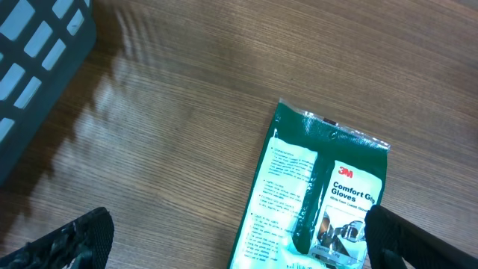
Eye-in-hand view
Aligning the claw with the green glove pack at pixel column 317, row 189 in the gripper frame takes 7.7cm to the right and 8.1cm down.
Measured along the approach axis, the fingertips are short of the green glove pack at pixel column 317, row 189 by 12.0cm.
